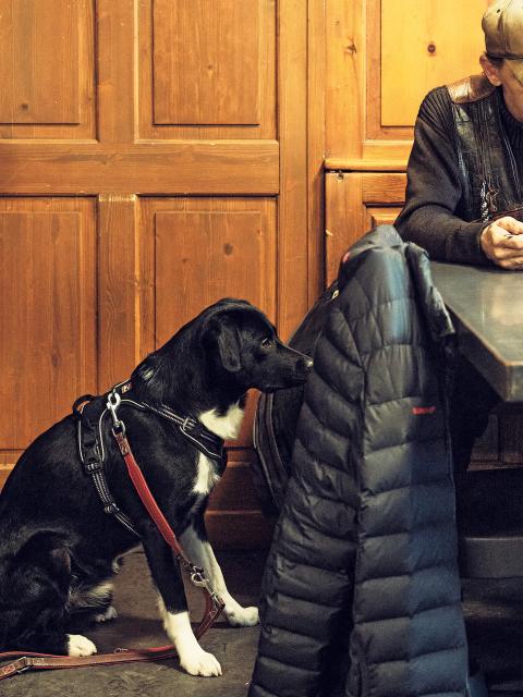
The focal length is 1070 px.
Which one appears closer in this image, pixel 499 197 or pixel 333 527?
pixel 333 527

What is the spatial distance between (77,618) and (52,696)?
0.41m

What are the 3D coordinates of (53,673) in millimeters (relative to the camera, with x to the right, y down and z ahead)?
(-495, 775, 2545)

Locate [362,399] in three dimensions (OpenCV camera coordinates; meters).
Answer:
(0.17, 0.08, 1.78)

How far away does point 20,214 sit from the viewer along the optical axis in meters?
3.26

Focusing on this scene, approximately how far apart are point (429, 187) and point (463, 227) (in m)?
0.28

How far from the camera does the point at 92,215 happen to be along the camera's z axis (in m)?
3.29

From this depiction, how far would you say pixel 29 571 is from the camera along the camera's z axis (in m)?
2.57

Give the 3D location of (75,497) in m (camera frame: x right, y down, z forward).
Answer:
(-0.46, 0.36, 2.62)

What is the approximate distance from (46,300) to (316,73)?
1.08 m

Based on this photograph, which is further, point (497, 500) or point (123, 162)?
point (123, 162)

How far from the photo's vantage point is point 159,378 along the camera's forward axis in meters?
2.64

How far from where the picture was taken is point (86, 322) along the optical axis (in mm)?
3320

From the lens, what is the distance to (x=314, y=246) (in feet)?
10.8

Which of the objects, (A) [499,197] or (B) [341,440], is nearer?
(B) [341,440]

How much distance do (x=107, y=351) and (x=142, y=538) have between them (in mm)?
883

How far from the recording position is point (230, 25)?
323 centimetres

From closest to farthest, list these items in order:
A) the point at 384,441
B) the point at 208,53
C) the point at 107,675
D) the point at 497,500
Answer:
the point at 384,441 → the point at 497,500 → the point at 107,675 → the point at 208,53

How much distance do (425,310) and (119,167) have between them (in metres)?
1.72

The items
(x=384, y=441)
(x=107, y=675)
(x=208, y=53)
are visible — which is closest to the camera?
(x=384, y=441)

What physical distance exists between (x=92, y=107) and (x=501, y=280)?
156 centimetres

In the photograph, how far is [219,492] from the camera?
342cm

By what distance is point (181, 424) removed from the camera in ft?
8.55
